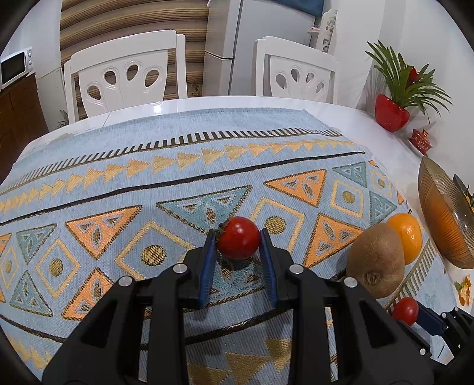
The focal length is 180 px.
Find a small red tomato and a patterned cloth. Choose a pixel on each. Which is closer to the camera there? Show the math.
Small red tomato: pixel (239, 238), depth ≈ 10.7 cm
Patterned cloth: pixel (96, 207), depth ≈ 13.0 cm
Depths: 10.7 < 13.0
Closer: small red tomato
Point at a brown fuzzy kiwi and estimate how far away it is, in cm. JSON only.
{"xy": [376, 259], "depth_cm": 9.0}
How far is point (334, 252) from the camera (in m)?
0.138
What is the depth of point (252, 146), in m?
0.211
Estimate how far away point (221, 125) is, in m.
0.260
